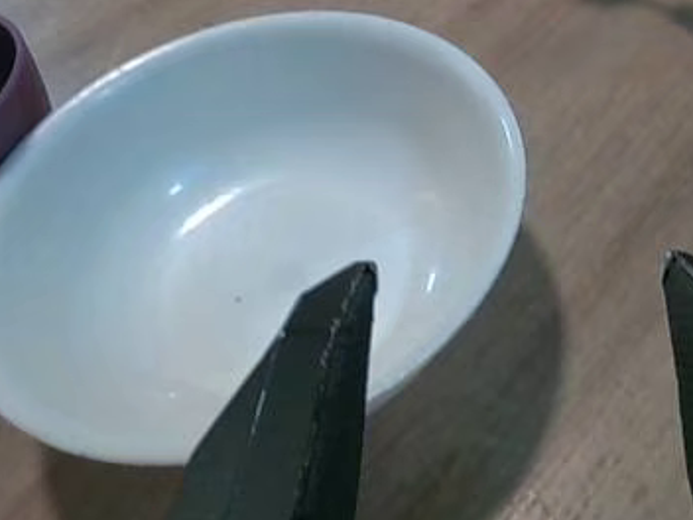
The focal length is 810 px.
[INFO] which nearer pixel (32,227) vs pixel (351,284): Pixel (351,284).
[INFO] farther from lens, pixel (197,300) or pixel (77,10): Pixel (77,10).
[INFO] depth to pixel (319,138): 27.4 centimeters.
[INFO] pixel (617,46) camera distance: 29.8 centimeters.
